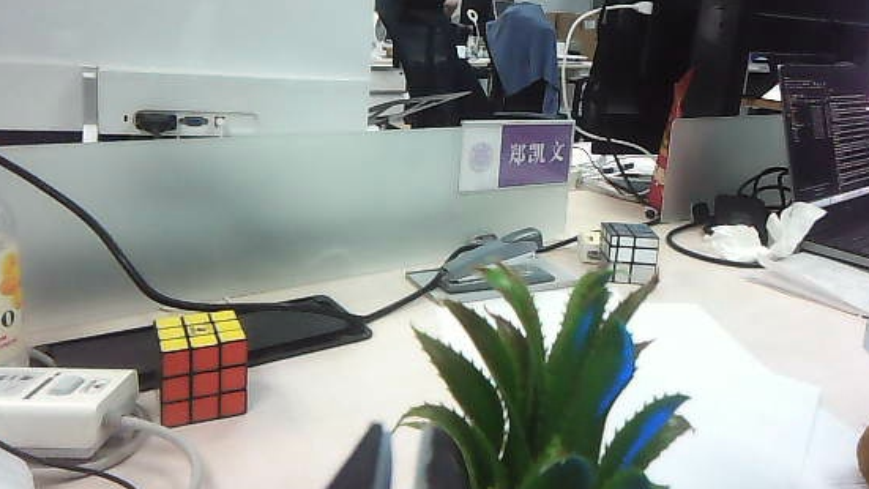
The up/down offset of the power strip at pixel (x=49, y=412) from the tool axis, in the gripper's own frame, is 27.0 cm down.
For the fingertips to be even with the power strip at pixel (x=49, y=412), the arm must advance 23.6 cm.
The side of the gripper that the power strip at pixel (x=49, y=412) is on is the left.
